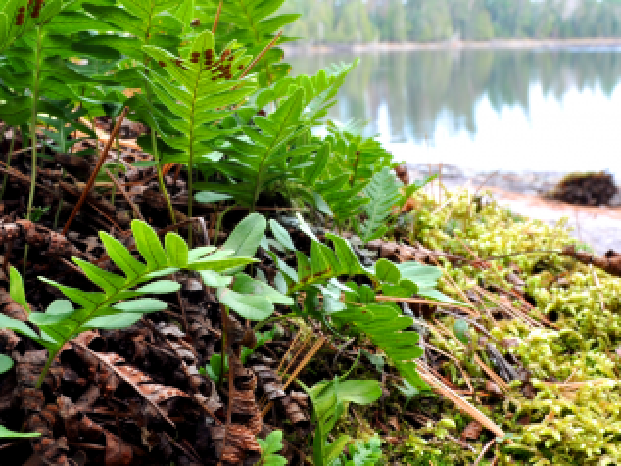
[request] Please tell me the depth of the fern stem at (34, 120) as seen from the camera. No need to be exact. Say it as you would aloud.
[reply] Fourteen inches
